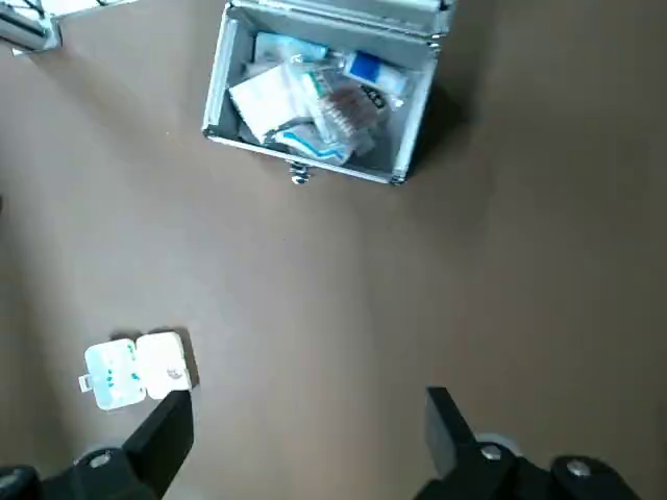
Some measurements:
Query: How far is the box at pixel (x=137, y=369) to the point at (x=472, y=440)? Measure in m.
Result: 0.682 m
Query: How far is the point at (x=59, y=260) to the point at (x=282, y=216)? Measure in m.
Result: 0.396 m
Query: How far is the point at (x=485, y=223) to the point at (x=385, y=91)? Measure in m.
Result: 0.229 m
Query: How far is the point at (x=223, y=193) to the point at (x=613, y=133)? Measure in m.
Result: 0.547 m
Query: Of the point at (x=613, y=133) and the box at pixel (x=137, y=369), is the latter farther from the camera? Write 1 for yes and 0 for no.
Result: 1
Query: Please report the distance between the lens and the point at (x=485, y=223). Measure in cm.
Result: 56.7 cm
